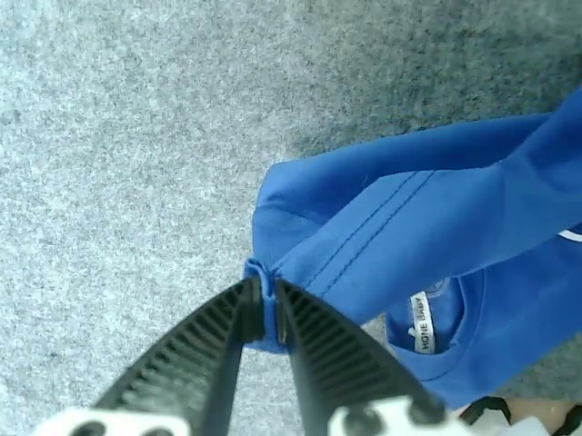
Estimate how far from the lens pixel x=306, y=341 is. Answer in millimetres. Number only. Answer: 102
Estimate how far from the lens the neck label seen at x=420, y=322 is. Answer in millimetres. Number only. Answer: 209
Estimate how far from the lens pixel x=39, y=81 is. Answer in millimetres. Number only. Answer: 235
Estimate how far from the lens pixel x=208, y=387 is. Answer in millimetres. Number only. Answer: 84
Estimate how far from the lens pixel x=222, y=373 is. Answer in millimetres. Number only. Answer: 91
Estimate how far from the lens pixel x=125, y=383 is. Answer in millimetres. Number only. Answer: 85
